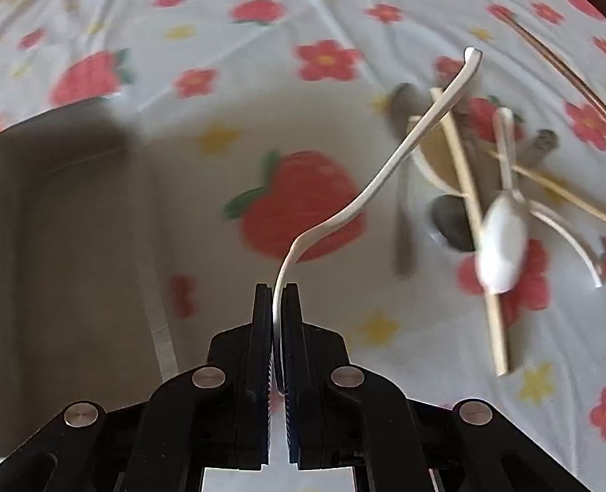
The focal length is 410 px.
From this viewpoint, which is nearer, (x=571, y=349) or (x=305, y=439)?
(x=305, y=439)

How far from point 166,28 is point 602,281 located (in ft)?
1.389

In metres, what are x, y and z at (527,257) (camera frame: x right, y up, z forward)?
(0.145, -0.011, 0.237)

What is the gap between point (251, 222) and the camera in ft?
0.812

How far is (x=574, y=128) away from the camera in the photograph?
0.936 ft

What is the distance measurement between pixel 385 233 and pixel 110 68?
27.3 cm

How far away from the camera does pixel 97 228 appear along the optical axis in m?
0.243

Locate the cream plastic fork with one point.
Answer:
[383,168]

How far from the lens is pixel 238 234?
9.61 inches

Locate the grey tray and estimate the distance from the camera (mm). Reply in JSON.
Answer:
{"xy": [56, 261], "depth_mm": 232}

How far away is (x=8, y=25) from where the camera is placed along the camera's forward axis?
0.357 meters

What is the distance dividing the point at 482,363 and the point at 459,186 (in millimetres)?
107

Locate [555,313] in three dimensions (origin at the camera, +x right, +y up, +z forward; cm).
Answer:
(15.8, -4.7, 22.1)

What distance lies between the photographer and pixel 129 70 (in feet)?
1.010

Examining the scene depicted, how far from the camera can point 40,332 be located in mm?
213

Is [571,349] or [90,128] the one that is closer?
[571,349]

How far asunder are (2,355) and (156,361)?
0.318 feet

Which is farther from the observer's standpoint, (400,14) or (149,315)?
(400,14)

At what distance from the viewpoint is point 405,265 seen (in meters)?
0.236
